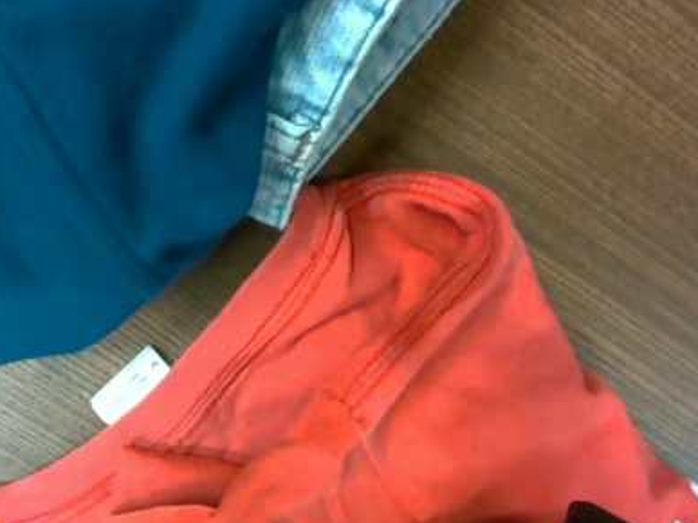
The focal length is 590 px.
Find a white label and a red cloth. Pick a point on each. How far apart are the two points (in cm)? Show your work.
White label: at (145, 370), depth ≈ 22.4 cm
Red cloth: at (318, 502), depth ≈ 21.6 cm
Gap in the image plane ≈ 8.1 cm
Depth gap = 22.4 - 21.6 = 0.8 cm
Distance = sqrt(gap in the image plane^2 + depth gap^2) = sqrt(8.1^2 + 0.8^2) = 8.1 cm
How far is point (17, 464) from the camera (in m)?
0.231
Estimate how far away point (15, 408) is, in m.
0.227
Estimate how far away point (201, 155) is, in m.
0.135
